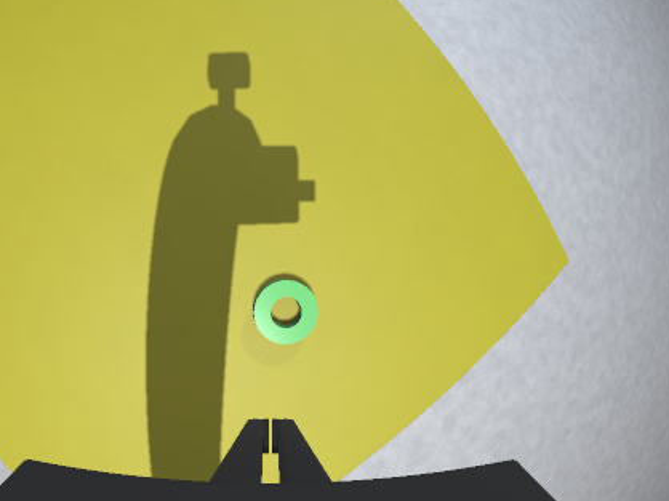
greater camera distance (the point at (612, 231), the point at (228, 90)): The point at (612, 231)
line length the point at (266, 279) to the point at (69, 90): 306 mm
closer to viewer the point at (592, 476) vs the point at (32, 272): The point at (32, 272)
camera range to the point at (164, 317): 402 mm
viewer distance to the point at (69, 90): 372 mm
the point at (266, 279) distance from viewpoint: 431 mm
